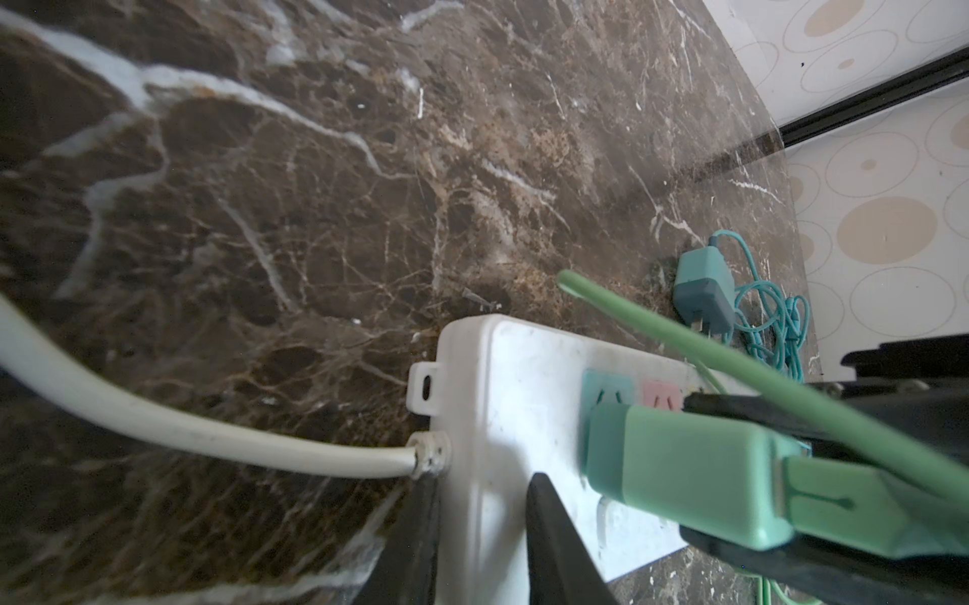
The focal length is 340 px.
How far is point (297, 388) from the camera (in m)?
0.09
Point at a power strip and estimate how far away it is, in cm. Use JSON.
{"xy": [509, 385], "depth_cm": 9.8}
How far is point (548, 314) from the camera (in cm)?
15.9
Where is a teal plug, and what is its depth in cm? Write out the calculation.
Position in the image: (704, 278)
Edges: (703, 326), (704, 247)
Size in pixels = √((704 − 703)² + (326 − 247)²) = 79 px
Actual size ≈ 5.2 cm
Distance from the camera = focal length × actual size ÷ size in pixels = 340 × 5.2 ÷ 79 = 22.4 cm
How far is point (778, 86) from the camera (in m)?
0.57
